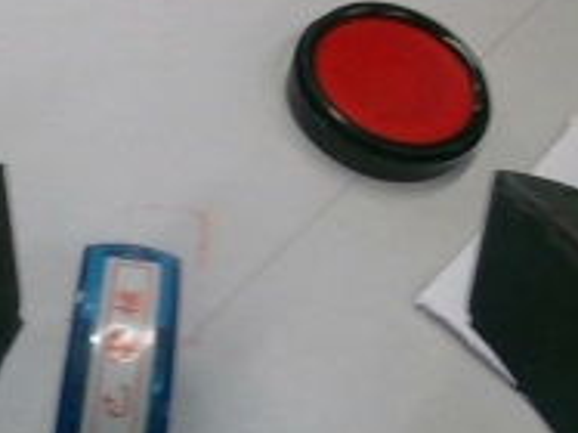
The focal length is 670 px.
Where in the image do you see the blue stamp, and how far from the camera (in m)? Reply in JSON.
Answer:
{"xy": [119, 385], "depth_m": 0.110}

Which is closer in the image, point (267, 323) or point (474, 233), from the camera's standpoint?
point (267, 323)

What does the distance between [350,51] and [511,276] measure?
150mm

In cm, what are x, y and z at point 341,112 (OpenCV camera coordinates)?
(1.6, -3.2, 22.0)

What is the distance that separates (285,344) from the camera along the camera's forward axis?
18.4 centimetres

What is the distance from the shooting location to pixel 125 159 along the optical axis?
0.666ft

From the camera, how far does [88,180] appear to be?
195 millimetres

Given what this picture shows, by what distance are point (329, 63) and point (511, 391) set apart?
117 mm

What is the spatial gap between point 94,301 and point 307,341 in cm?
8.2

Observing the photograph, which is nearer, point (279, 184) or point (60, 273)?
point (60, 273)

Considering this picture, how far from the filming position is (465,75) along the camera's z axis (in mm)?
244

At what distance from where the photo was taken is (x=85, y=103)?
0.211m

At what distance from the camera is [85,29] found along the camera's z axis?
227 mm

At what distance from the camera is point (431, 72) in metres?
0.240

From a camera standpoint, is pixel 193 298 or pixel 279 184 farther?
pixel 279 184

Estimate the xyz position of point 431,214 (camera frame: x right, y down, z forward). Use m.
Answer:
(0.044, 0.000, 0.222)

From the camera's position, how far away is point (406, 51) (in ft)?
0.796

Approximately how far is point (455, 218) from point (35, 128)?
13.5cm
